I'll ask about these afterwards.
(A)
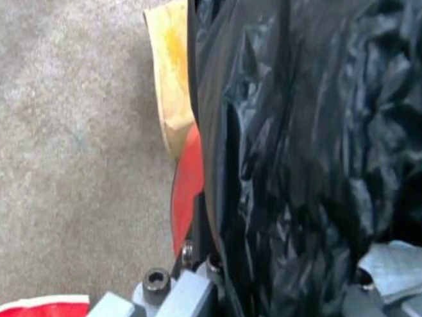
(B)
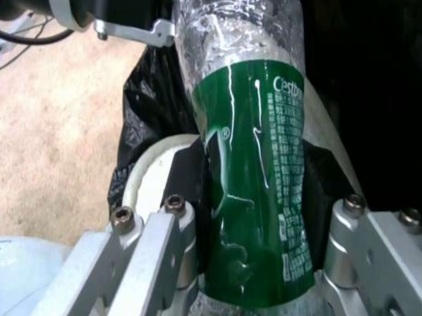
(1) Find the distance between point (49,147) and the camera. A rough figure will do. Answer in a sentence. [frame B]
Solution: I'd estimate 88 cm.
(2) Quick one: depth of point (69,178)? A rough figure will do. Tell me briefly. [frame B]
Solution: Approximately 77 cm.
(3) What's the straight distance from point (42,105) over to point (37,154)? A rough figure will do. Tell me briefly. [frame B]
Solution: Roughly 23 cm.
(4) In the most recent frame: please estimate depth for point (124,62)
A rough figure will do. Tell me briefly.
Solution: 104 cm or so.
